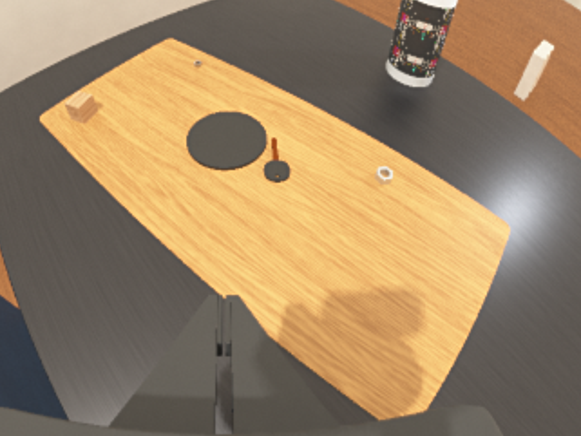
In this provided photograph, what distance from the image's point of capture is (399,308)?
11.50 inches

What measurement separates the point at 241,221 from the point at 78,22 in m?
0.548

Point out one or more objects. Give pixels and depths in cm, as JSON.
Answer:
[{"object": "nut", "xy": [386, 172], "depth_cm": 36.5}, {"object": "cube", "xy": [82, 107], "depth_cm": 36.2}, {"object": "key", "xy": [276, 167], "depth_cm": 35.8}, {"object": "coaster", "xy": [227, 140], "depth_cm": 37.2}, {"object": "bottle", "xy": [424, 15], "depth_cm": 37.6}]

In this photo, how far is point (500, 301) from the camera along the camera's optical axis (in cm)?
30.2

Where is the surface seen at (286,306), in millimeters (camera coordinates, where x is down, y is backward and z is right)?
(69, -286, -2)

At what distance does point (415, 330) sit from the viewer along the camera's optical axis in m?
0.283

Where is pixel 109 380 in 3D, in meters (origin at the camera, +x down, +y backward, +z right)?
(0.127, -0.237, -0.130)

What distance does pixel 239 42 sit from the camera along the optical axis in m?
0.492

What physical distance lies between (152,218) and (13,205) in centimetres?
16.3

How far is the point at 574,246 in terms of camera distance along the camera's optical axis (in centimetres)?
34.0

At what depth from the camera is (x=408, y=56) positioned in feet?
1.412

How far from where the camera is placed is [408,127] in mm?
414

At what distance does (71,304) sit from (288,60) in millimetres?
400

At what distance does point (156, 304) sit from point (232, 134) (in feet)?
0.634

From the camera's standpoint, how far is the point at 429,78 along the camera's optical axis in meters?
0.457
